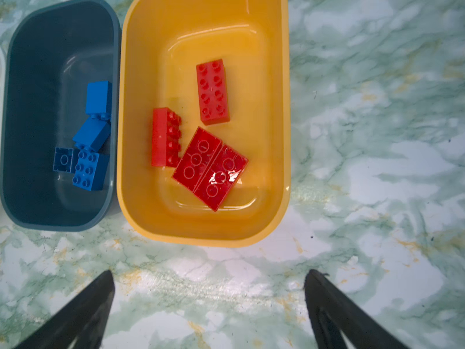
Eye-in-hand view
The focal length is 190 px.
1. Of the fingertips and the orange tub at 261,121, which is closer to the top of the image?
the orange tub at 261,121
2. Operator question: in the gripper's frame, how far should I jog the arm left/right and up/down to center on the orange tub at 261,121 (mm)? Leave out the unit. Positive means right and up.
+65, +33
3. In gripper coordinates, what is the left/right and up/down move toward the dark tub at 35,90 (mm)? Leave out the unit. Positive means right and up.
-235, +58
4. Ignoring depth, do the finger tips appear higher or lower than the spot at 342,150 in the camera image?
lower
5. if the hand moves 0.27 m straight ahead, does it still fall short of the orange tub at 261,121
no
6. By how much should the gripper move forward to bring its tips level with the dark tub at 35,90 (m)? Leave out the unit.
0.228
